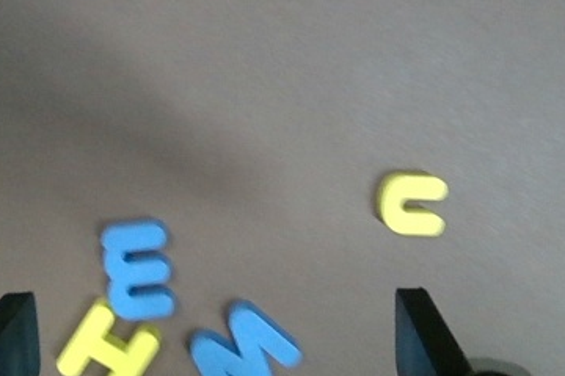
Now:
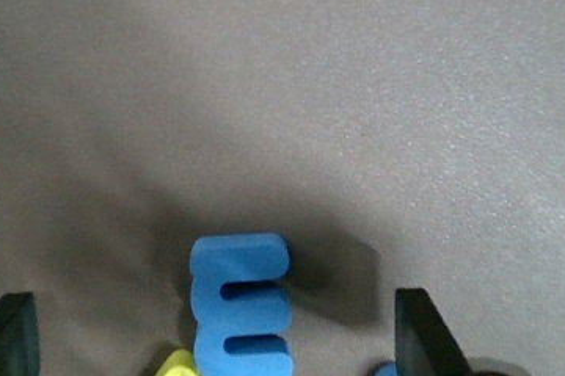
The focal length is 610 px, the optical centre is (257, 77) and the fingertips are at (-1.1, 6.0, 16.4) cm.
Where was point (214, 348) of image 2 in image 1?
[121, 294]
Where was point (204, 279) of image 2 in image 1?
[112, 250]
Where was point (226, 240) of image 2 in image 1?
[125, 225]
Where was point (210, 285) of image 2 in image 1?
[115, 254]
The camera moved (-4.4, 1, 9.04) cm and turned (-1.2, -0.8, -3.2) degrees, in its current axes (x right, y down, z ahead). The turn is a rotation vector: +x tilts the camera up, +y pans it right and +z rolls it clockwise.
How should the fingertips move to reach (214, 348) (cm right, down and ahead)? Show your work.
In image 1: (121, 294)
Lens distortion: small
Corrected for the turn = (121, 294) rotated by (1.2, 0.8, 3.2) degrees = (119, 271)
Shift in x = 119 - 214 = -95 px
Pixels from centre = 119 - 257 = -138 px
Depth = (focal length * move right - pixels from centre * move ahead) / shift = (610 * (-4.4) - (-138) * 9.04) / (-95) = (-2684 - (-1247.52)) / (-95) = -1436.48 / (-95) = 15.1 cm
Right of the camera = (x - centre x) * depth / focal length = (214 - 257) * 15.1 / 610 = -1.1 cm
Down from the camera = (y - centre y) * depth / focal length = (348 - 77) * 15.1 / 610 = 6.7 cm
Offset = (right, down, depth) - fingertips = (-1.1, 6.7, 15.1) - (-1.1, 6.0, 16.4) = (0.0, 0.7, -1.3) cm
Between the fingers? yes
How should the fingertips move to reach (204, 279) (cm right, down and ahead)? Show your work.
In image 1: (112, 250)
Lens distortion: small
Corrected for the turn = (112, 250) rotated by (1.2, 0.8, 3.2) degrees = (113, 228)
Shift in x = 113 - 204 = -91 px
Pixels from centre = 113 - 257 = -144 px
Depth = (focal length * move right - pixels from centre * move ahead) / shift = (610 * (-4.4) - (-144) * 9.04) / (-91) = (-2684 - (-1301.76)) / (-91) = -1382.24 / (-91) = 15.2 cm
Right of the camera = (x - centre x) * depth / focal length = (204 - 257) * 15.2 / 610 = -1.3 cm
Down from the camera = (y - centre y) * depth / focal length = (279 - 77) * 15.2 / 610 = 5.0 cm
Offset = (right, down, depth) - fingertips = (-1.3, 5.0, 15.2) - (-1.1, 6.0, 16.4) = (-0.2, -1.0, -1.2) cm
Between the fingers? maybe
